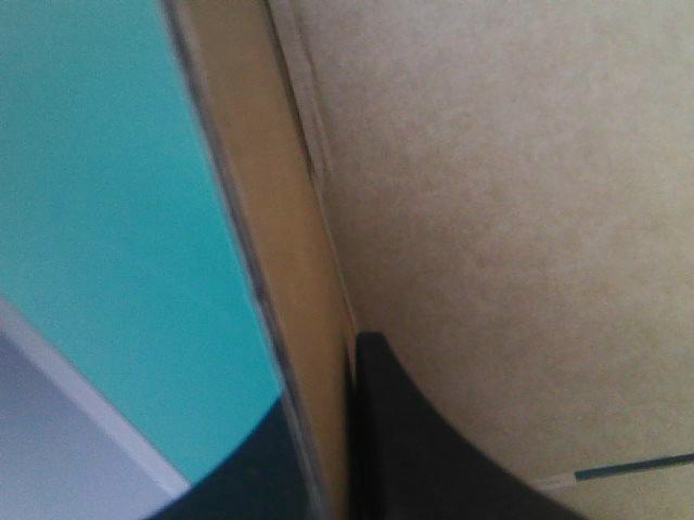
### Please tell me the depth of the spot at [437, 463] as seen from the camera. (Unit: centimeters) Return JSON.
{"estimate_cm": 7.0}

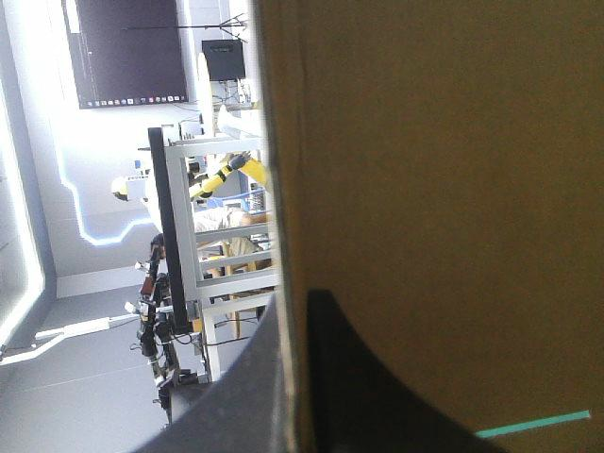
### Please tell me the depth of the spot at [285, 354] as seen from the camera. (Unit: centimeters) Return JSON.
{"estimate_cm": 8.6}

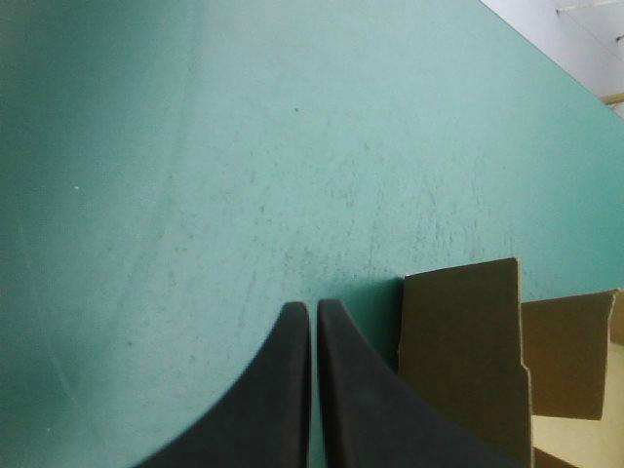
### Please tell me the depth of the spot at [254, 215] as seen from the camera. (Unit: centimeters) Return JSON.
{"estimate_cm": 31.4}

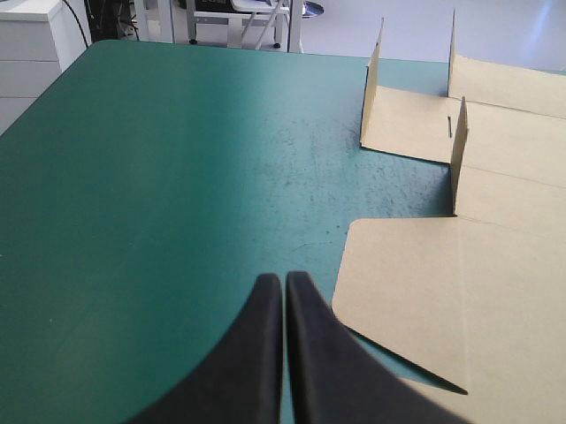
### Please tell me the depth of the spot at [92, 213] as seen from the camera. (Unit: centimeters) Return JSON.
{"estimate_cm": 40.8}

